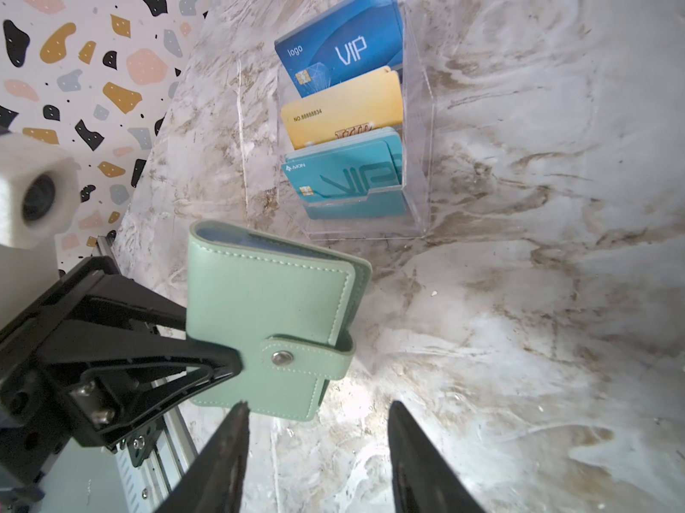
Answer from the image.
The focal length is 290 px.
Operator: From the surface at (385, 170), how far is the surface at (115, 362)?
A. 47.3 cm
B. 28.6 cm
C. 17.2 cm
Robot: C.
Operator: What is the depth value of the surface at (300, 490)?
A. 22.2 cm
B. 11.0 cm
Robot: A.
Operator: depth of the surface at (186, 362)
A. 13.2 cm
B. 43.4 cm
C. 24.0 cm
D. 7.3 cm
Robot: A.
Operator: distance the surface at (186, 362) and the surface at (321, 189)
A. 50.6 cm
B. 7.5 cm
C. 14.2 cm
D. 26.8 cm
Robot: C.
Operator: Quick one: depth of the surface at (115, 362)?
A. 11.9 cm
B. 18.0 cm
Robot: A.
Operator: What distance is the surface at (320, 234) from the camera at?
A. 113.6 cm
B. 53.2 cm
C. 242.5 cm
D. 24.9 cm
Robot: D.
